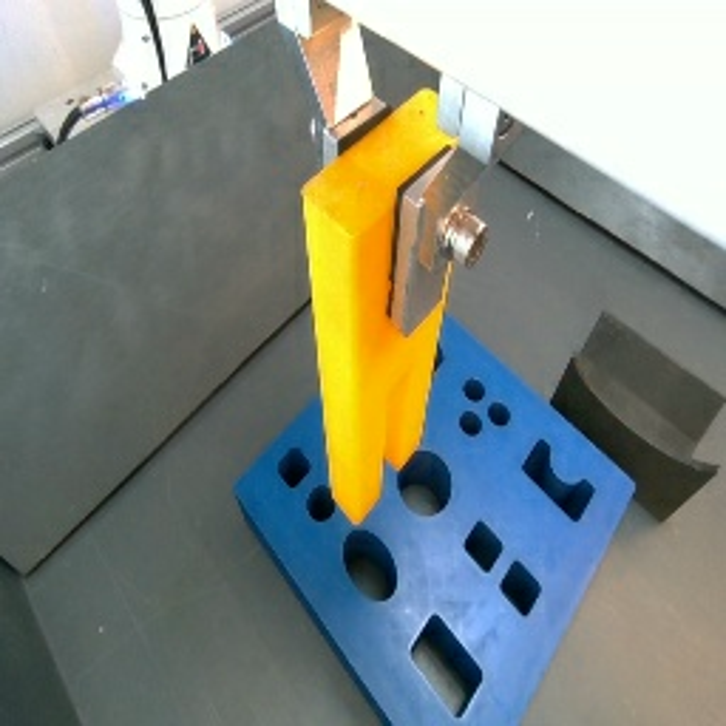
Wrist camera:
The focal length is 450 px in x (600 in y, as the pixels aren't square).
From where the picture was taken, the blue block at (285,497) is about fourteen inches away.
Of pixel (588,49) and pixel (324,602), the one farther from the camera is pixel (324,602).
Comparing pixel (582,245) with pixel (472,233), the nearer to the camera is pixel (472,233).
Ranking pixel (205,557) and pixel (330,267) by depth, the farther comes out as pixel (205,557).
